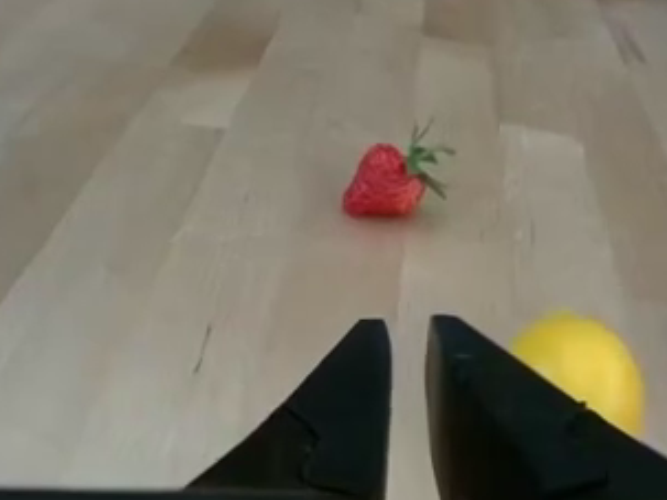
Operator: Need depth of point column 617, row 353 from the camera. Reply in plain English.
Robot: As far as I can tell, point column 617, row 353 is 21.5 cm from the camera.
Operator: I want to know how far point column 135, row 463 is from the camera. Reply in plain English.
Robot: The estimated depth of point column 135, row 463 from the camera is 20.8 cm.
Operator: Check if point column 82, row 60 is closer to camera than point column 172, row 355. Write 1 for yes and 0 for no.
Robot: 0
